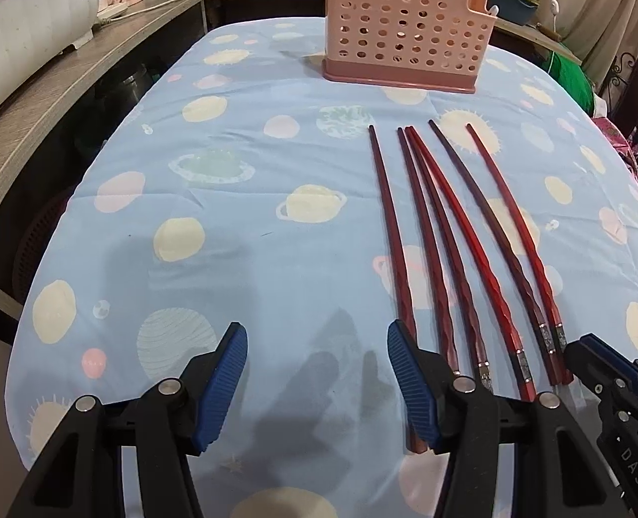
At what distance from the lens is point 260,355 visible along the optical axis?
148mm

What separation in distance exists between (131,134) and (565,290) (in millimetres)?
396

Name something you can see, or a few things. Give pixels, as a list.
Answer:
- grey wood-grain counter [41, 106]

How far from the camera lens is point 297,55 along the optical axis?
326 mm

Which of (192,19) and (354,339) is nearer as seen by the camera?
(354,339)

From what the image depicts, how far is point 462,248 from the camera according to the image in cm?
18.3

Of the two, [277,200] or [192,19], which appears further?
[192,19]

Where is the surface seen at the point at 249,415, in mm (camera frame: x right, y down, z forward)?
(-33, 76, 132)

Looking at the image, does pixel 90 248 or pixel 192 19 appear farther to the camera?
pixel 192 19

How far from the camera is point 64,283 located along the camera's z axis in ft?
0.525

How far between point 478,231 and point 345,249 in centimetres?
9.6

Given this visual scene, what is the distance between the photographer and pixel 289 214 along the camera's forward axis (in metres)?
0.193

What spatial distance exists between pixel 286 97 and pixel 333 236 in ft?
0.551

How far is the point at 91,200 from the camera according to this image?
0.649ft

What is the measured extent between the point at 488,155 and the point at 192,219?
0.245 m

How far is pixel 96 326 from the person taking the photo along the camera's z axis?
5.83 inches

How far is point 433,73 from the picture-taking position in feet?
0.907

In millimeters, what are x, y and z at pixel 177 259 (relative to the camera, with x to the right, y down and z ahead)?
(-87, 1, 174)
